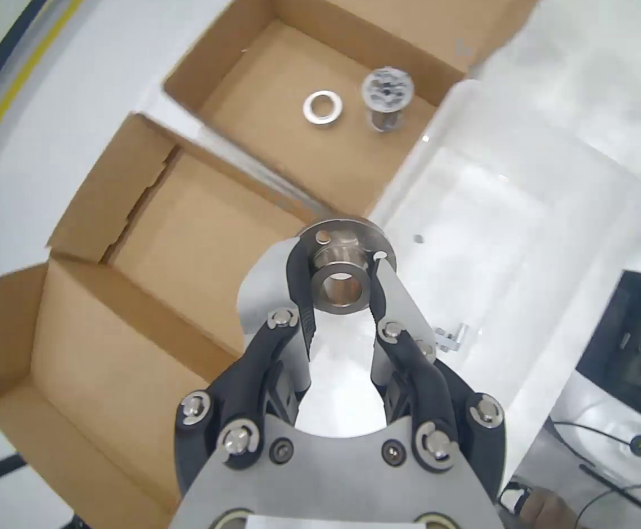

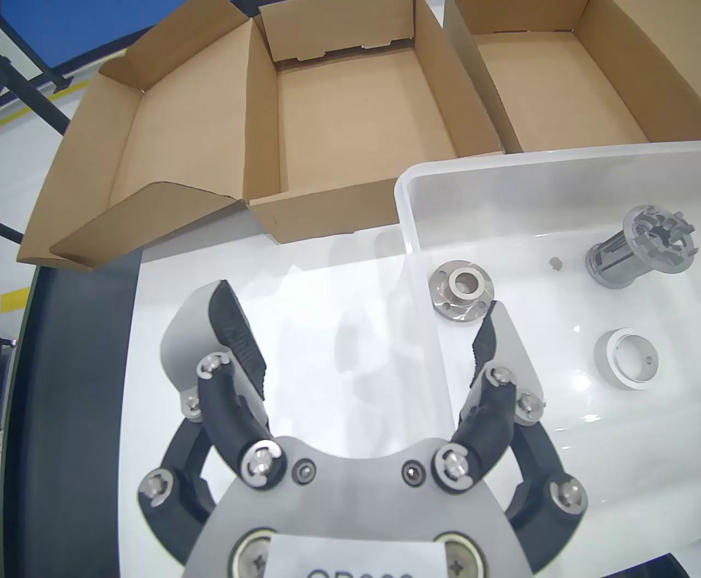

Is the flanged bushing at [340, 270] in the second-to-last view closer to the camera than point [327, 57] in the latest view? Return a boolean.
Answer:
true
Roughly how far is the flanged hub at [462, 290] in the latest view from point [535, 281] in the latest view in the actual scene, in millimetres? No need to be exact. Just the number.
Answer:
71
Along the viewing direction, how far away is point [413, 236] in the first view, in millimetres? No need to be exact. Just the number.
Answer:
341
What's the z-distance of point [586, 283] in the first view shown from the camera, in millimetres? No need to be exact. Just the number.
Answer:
312
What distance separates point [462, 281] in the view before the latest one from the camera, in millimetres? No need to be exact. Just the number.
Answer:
330
